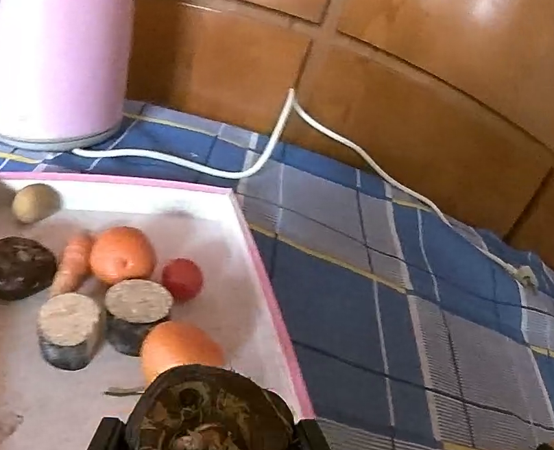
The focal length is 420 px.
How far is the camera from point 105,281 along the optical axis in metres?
0.222

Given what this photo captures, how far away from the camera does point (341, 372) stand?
260mm

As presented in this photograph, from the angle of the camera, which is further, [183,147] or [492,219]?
[492,219]

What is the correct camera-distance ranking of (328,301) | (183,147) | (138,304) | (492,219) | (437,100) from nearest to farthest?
(138,304) → (328,301) → (183,147) → (437,100) → (492,219)

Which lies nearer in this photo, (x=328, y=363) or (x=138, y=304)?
(x=138, y=304)

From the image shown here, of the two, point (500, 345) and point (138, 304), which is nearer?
point (138, 304)

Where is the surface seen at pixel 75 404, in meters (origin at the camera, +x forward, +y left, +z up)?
(0.170, 0.095, -0.083)

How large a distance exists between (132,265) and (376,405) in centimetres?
17.4

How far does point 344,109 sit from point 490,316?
0.987 ft

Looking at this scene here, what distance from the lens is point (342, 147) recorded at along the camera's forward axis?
1.754ft

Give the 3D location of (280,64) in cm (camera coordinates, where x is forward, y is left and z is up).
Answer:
(50.0, -1.1, 20.1)

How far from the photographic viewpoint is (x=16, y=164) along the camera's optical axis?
315 millimetres

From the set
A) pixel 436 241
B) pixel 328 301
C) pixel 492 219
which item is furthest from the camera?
pixel 492 219

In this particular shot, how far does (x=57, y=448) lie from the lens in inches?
5.84

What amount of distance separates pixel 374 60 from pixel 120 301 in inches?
17.01

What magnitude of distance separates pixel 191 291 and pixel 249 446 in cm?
15.9

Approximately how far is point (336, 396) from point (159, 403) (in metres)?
0.175

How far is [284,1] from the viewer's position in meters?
0.458

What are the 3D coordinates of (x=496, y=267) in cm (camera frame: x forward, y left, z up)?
(44.8, -26.1, -3.7)

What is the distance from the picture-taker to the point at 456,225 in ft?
1.813

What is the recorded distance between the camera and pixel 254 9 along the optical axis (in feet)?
1.536

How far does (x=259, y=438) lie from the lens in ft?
0.304

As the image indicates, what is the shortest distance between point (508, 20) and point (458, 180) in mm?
243
